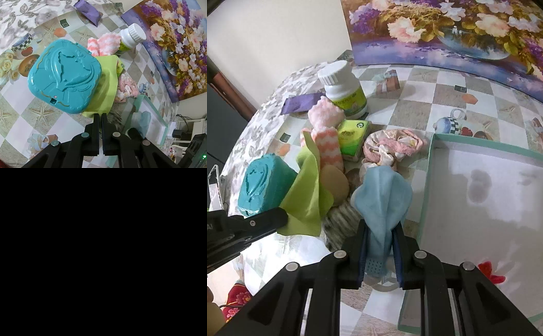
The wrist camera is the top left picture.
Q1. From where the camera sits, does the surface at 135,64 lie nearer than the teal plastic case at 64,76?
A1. No.

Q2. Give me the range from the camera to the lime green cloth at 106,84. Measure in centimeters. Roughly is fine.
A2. 15 centimeters.

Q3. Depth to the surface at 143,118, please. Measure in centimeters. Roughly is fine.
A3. 16 centimeters.

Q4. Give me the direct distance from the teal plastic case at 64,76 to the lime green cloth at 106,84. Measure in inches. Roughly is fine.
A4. 3 inches.

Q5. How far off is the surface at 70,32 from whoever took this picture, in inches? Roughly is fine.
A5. 8 inches.

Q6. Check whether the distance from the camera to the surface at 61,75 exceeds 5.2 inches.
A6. No.

